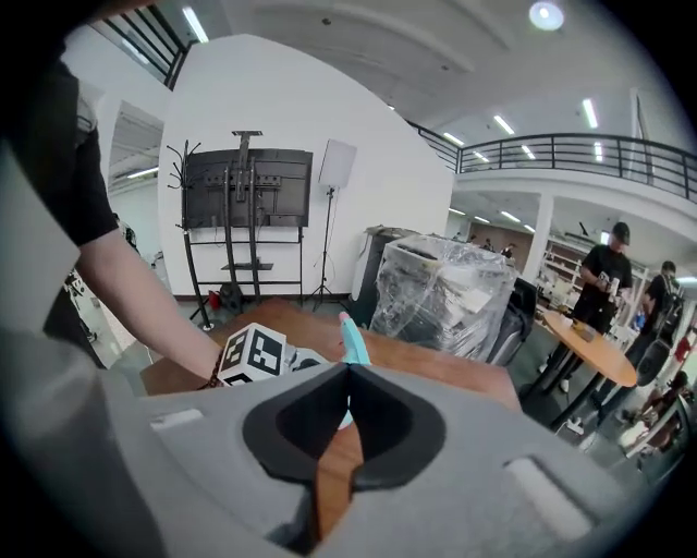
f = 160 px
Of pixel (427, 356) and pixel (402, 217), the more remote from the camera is pixel (402, 217).
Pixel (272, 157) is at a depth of 1.10 m.
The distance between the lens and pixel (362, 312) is 1.59 m.
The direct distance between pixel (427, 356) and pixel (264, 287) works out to 1.67 m.
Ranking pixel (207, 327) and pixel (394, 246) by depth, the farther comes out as pixel (207, 327).
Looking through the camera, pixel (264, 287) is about 1.65 m away.
